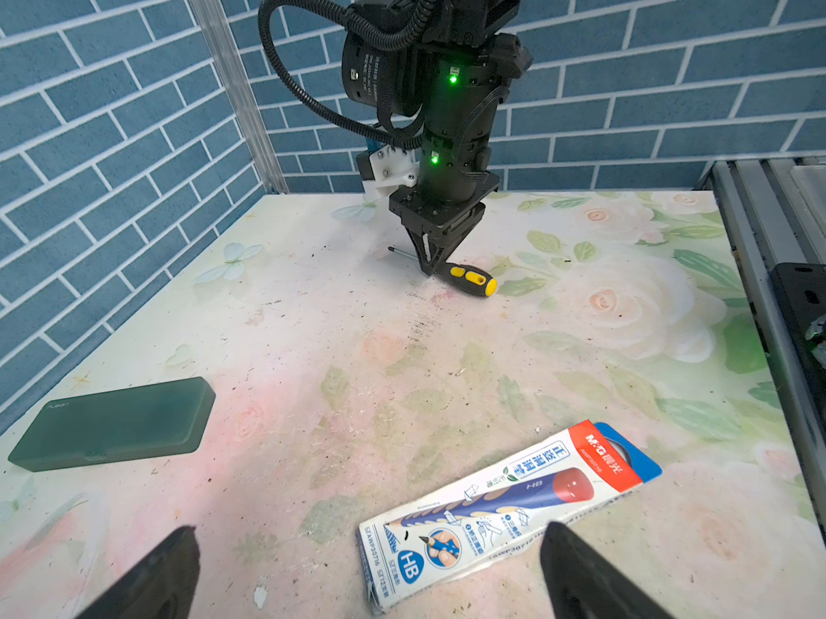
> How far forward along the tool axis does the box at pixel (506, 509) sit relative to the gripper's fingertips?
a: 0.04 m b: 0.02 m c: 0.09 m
c
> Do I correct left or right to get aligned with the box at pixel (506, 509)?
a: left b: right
b
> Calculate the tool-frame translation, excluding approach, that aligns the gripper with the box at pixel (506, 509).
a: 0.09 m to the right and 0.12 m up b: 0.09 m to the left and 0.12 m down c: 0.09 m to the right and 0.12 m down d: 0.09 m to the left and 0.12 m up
c
